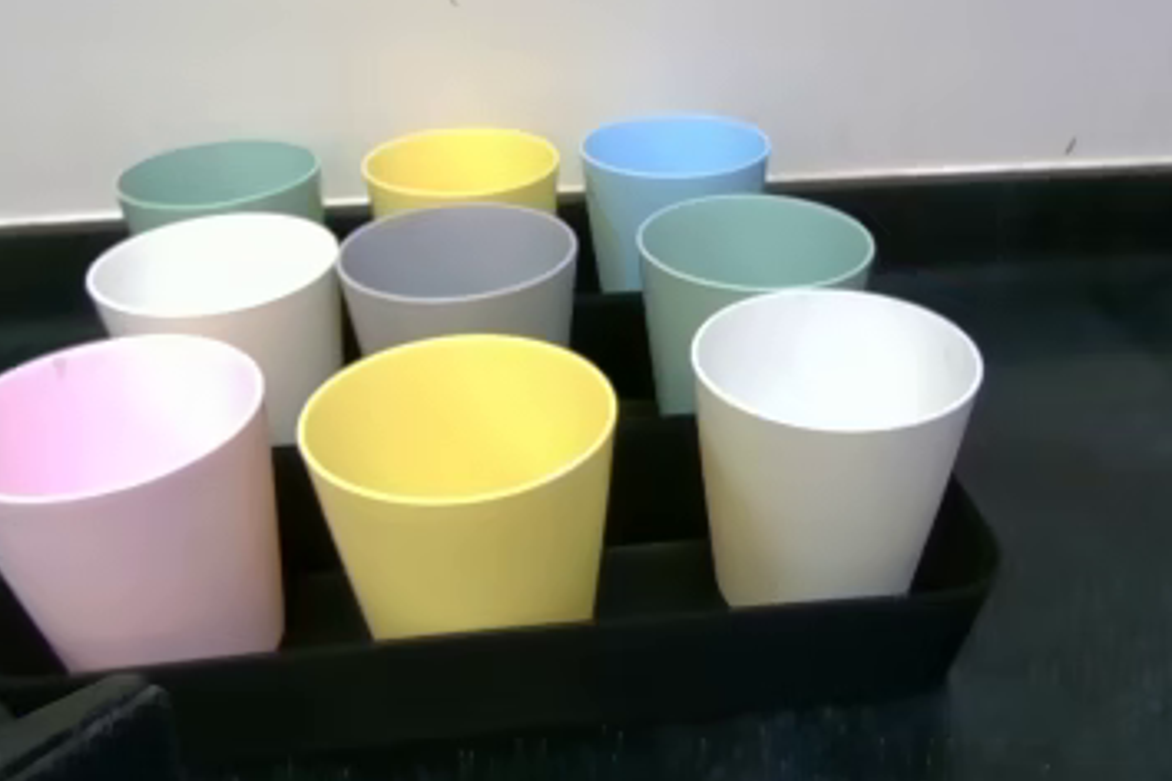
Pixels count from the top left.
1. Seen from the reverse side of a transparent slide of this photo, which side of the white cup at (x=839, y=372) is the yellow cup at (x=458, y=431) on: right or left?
right
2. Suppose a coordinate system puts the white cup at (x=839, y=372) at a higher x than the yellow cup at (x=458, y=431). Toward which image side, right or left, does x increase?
right
